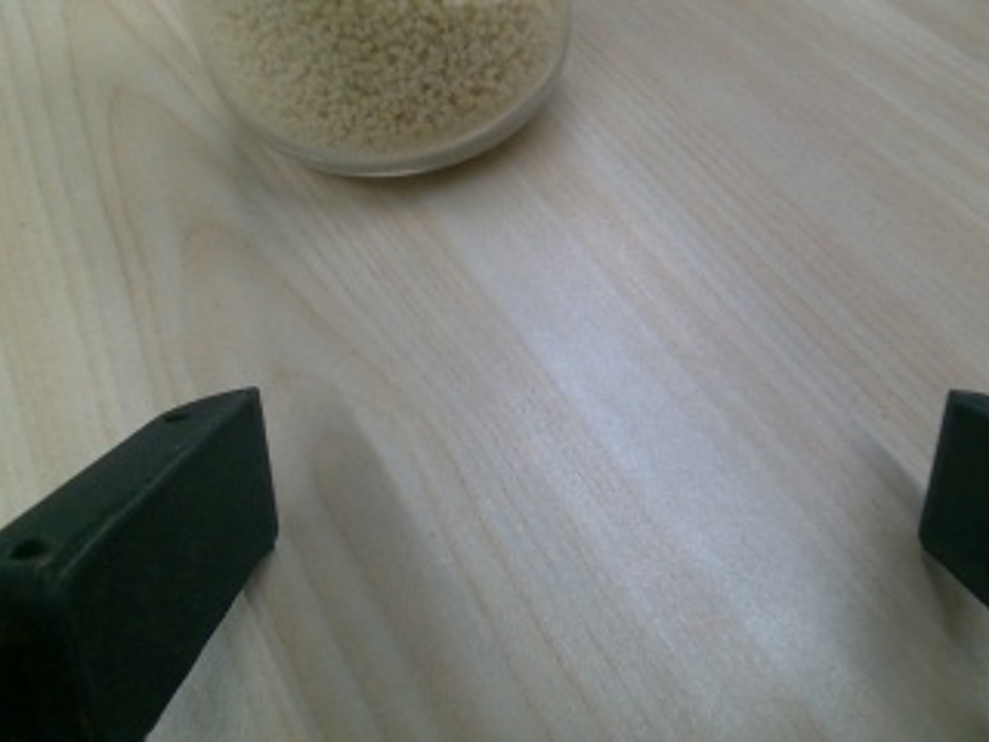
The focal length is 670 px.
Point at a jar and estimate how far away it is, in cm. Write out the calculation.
Location: (381, 85)
Edge pixels: (220, 88), (551, 88)
Size in pixels = 551 − 220 = 331 px
Real size ≈ 6.5 cm
Distance = focal length × real size / size in pixels = 670 × 6.5 / 331 = 13.2 cm
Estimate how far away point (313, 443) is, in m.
0.118
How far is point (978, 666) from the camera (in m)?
0.102
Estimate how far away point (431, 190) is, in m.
0.146
